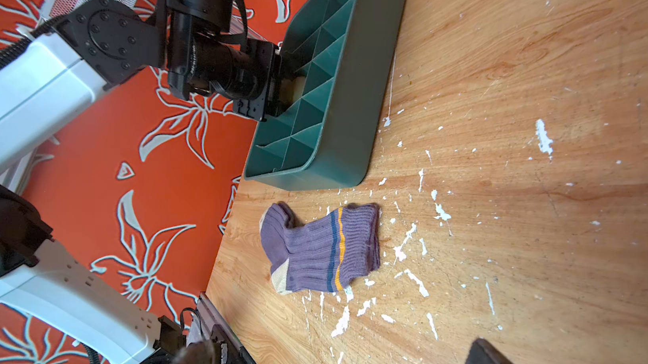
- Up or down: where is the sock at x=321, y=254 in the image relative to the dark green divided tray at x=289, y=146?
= down
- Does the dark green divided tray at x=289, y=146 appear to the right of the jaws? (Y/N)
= N.
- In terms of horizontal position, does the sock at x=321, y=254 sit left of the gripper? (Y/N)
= Y.
